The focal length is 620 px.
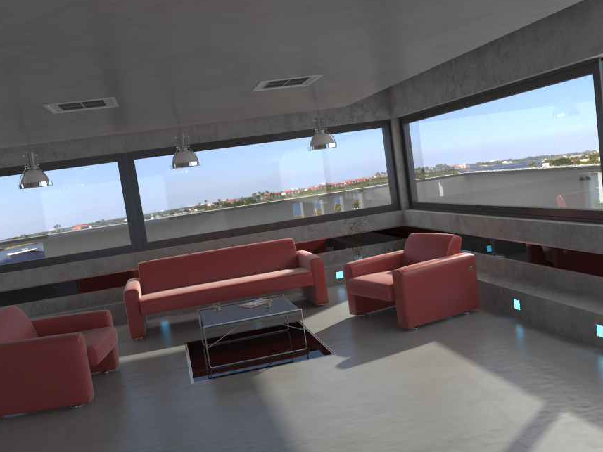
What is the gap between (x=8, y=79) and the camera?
3867 millimetres

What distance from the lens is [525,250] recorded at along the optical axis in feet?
22.7

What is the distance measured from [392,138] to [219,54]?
6506 millimetres

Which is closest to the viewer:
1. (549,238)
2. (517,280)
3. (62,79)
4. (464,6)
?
(464,6)

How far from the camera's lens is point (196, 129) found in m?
9.41

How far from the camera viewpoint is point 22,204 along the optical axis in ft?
29.7

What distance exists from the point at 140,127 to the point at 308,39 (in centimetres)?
437

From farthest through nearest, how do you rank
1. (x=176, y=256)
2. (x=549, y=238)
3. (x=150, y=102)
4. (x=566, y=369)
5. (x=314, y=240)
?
(x=314, y=240)
(x=176, y=256)
(x=549, y=238)
(x=150, y=102)
(x=566, y=369)

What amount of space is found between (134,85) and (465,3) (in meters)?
2.47

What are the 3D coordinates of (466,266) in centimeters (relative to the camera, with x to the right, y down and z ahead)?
(181, 45, 688)

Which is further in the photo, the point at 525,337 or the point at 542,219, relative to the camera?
the point at 542,219

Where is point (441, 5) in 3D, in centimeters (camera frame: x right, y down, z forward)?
(79, -124, 354)

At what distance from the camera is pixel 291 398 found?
5.11 meters

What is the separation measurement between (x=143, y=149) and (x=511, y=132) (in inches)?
203

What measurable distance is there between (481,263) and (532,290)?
1.54m

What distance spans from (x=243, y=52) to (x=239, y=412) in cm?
277

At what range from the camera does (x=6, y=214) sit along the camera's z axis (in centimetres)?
902

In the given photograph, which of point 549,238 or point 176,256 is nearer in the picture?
point 549,238

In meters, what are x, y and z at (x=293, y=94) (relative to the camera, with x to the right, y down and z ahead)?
(-0.09, -1.39, 6.63)

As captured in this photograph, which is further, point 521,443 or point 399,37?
point 399,37

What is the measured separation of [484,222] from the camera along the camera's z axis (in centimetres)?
769

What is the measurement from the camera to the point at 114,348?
6544 millimetres

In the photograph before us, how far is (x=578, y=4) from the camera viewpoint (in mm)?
5535
